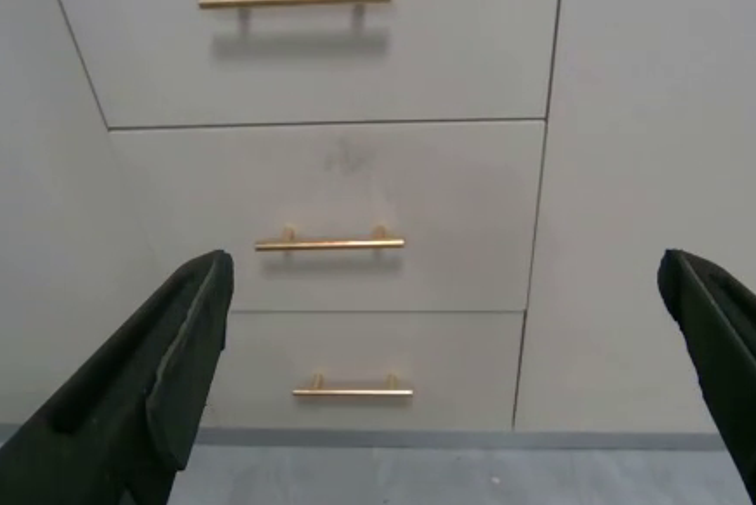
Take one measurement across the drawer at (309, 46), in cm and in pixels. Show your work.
True size ≈ 38.8 cm
Opposite edges: (80, 46), (550, 46)
Size in pixels = 550 - 80 = 470 px
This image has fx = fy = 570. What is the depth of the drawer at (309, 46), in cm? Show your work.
Distance from the camera = focal length * true size / size in pixels = 570 * 38.8 / 470 = 47.1 cm
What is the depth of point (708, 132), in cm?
48.7
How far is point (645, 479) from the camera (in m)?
0.79
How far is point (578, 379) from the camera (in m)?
0.68
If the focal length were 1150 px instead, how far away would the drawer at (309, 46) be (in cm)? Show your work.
Distance from the camera = focal length * true size / size in pixels = 1150 * 38.8 / 470 = 94.9 cm
